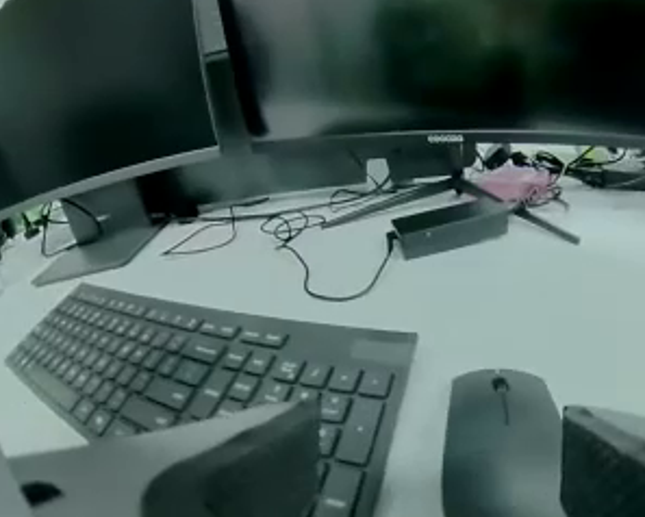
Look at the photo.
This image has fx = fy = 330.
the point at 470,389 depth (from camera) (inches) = 6.5
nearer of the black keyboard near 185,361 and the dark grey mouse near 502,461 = dark grey mouse
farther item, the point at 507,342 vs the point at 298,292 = point at 298,292
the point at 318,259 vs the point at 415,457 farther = point at 318,259
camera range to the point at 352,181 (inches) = 22.8
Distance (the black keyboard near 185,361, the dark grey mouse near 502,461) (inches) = 8.5
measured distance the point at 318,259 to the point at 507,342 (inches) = 9.1
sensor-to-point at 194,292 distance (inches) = 15.1
